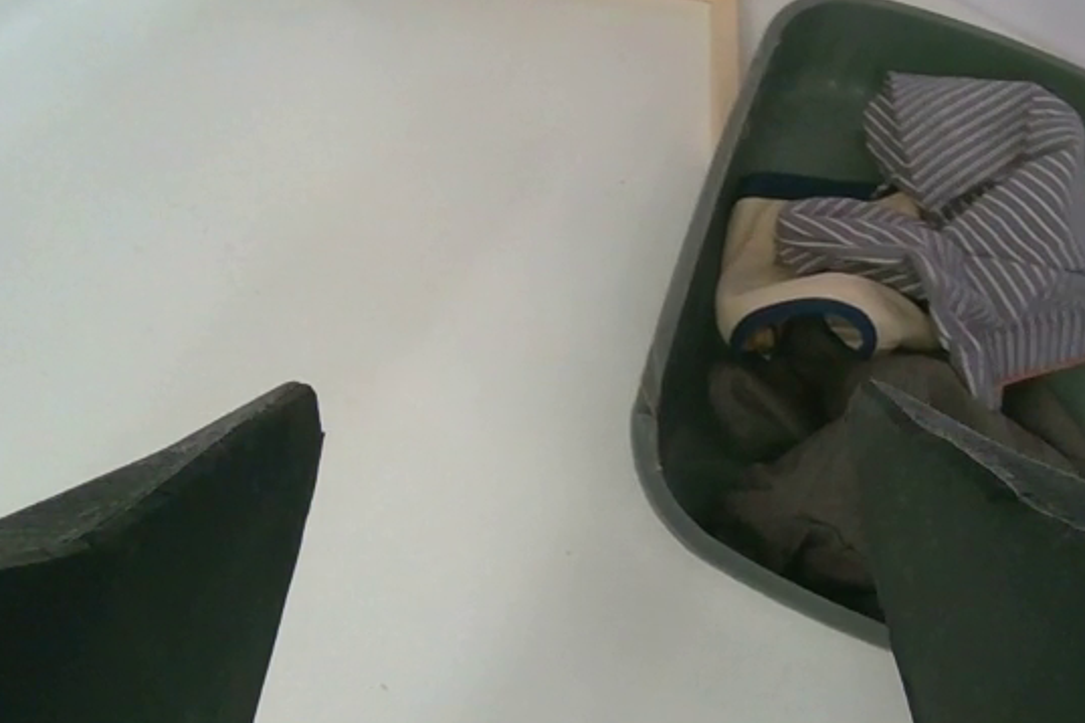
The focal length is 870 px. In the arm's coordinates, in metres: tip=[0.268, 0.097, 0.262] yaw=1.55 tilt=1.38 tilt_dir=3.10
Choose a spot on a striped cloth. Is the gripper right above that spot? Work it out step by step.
Striped cloth: pixel (974, 140)
Spot straight below the gripper: (530, 615)
Error right in the picture ≈ 0.211 m
Error up in the picture ≈ 0.218 m
Picture right, in the arm's axes = (cos(yaw), sin(yaw)) = (cos(1.55), sin(1.55)) = (0.021, 1.000)
Picture up, in the arm's axes = (-sin(yaw), cos(yaw)) = (-1.000, 0.021)
Move = error right · picture right + error up · picture up = 0.211 · (0.021, 1.000) + 0.218 · (-1.000, 0.021) = (-0.214, 0.216) m
New position = tip + move = (0.268, 0.097) + (-0.214, 0.216) = (0.054, 0.313) m
Distance to move = √((-0.214)² + 0.216²) = 0.304 m
Lined up (within 0.02 m)? 0.304 ≥ 0.02, so no
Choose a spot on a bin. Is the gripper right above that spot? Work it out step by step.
Bin: pixel (845, 39)
Spot straight below the gripper: (530, 615)
Error right in the picture ≈ 0.172 m
Error up in the picture ≈ 0.320 m
Picture right, in the arm's axes = (cos(yaw), sin(yaw)) = (cos(1.55), sin(1.55)) = (0.021, 1.000)
Picture up, in the arm's axes = (-sin(yaw), cos(yaw)) = (-1.000, 0.021)
Move = error right · picture right + error up · picture up = 0.172 · (0.021, 1.000) + 0.320 · (-1.000, 0.021) = (-0.316, 0.179) m
New position = tip + move = (0.268, 0.097) + (-0.316, 0.179) = (-0.048, 0.276) m
Distance to move = √((-0.316)² + 0.179²) = 0.363 m
Lined up (within 0.02 m)? 0.363 ≥ 0.02, so no
